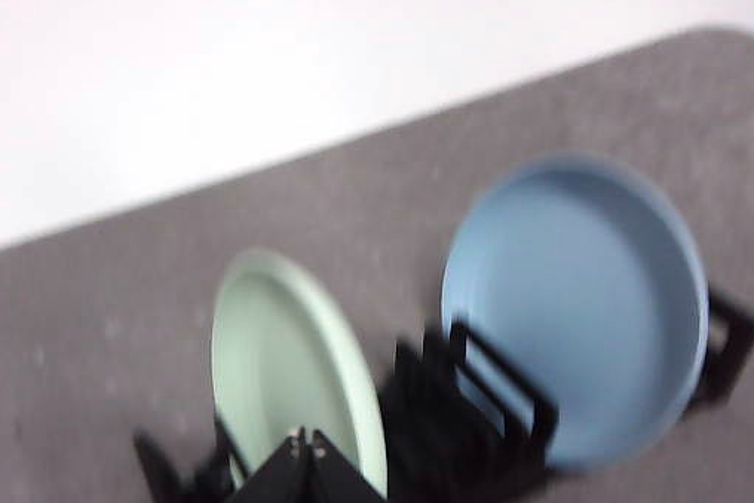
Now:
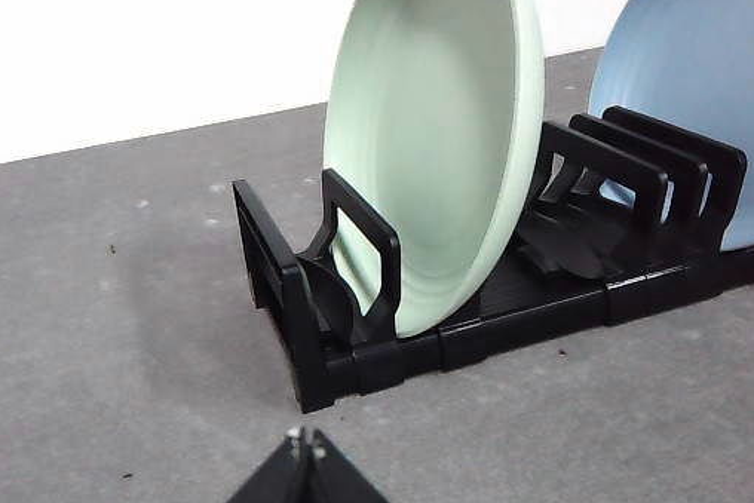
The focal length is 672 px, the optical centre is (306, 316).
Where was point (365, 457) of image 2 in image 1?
out of view
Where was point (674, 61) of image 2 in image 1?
[509, 269]
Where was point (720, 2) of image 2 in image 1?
[546, 227]
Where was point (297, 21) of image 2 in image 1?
[172, 112]
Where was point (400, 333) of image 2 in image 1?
out of view
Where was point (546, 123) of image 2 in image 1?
[401, 340]
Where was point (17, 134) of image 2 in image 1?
out of view
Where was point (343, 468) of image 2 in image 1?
on the gripper
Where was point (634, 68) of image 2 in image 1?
[477, 269]
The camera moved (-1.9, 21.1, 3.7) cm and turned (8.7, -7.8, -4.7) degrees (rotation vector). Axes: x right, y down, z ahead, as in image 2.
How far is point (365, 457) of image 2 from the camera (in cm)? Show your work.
Match in image 1: out of view, so can't triangulate
Estimated depth ~ 29.6 cm
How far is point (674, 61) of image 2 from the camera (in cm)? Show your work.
Match in image 1: (509, 269)
Lens distortion: small
Without the rotation = (509, 269) rotated by (-8.7, 7.8, 4.7) degrees = (614, 393)
Parallax in y = 393 - 61 = 332 px
Pixels from centre = 393 - 316 = 77 px
Depth = (focal length * move down - pixels from centre * move ahead) / parallax = (672 * 21.1 - 77 * 3.7) / 332 = (14179.2 - 284.9) / 332 = 13894.3 / 332 = 41.9 cm
